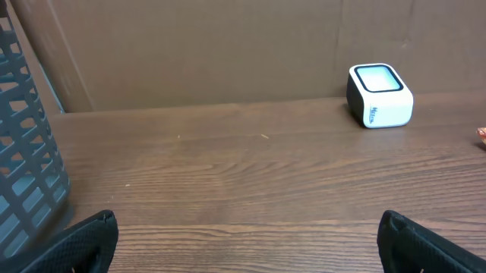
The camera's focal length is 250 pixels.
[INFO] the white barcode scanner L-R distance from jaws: right by 24.4 centimeters
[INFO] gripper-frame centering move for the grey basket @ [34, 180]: left by 22.8 centimeters, then down by 8.8 centimeters
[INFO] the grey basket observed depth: 26.6 centimeters
